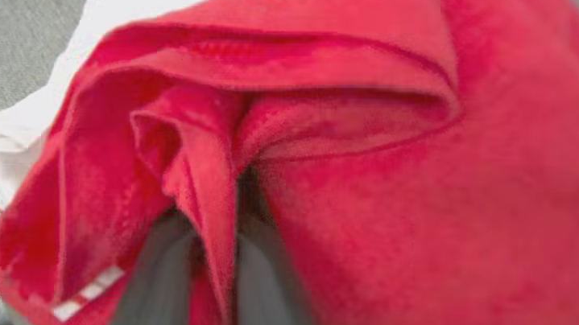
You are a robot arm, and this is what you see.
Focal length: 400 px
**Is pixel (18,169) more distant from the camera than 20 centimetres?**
No.

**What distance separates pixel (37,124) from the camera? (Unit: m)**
~0.115 metres.

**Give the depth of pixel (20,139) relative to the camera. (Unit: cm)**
~11.2 centimetres.

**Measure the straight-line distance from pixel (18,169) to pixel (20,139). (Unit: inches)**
~0.4 inches.

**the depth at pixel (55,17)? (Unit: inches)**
~4.7 inches.

